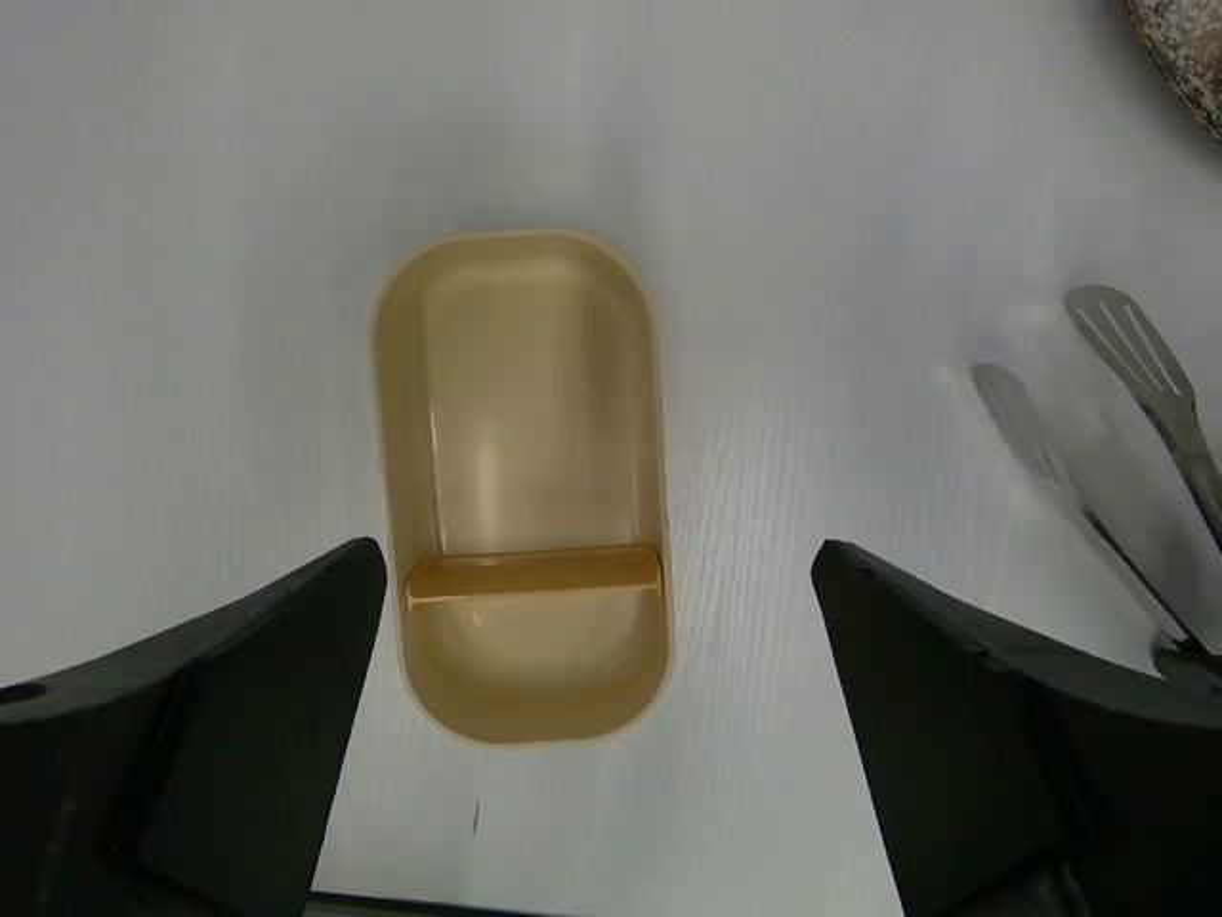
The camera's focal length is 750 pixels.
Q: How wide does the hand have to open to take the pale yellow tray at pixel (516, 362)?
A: Approx. 10.9 centimetres.
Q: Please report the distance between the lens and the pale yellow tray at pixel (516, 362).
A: Approx. 30.2 centimetres.
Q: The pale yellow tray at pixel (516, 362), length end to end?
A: Approx. 19.7 centimetres.
